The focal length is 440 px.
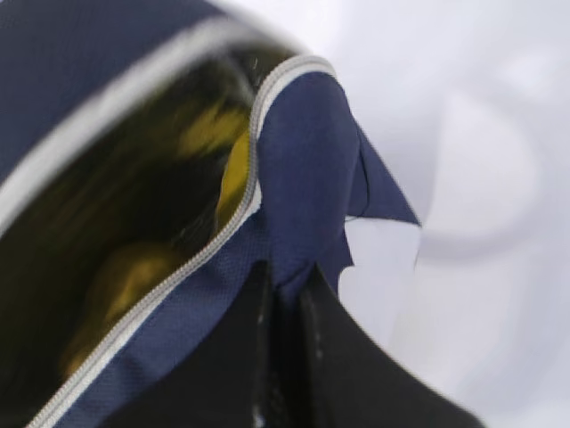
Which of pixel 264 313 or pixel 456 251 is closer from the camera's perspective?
pixel 264 313

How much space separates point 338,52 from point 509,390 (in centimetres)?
28.2

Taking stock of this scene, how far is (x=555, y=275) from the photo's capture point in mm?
305

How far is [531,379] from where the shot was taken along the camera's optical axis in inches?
11.68

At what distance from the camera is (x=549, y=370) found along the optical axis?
29.6 cm

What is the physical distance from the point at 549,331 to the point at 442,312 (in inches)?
2.73

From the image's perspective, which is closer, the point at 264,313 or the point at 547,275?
the point at 264,313

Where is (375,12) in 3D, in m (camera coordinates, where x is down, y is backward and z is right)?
(-0.154, -0.367, 0.073)

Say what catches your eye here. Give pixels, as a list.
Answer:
- pear (116, 276)
- banana (234, 169)

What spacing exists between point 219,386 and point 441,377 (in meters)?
0.29

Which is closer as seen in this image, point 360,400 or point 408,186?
point 360,400

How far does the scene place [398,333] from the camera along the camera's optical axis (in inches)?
12.55

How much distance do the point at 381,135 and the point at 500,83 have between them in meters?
0.10

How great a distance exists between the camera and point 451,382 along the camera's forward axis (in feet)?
1.00

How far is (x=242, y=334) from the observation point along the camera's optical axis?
0.08 meters

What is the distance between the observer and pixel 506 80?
13.17 inches

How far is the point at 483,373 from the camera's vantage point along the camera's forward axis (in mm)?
303

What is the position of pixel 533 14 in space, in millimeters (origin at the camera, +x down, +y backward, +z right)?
(-140, -338, 189)
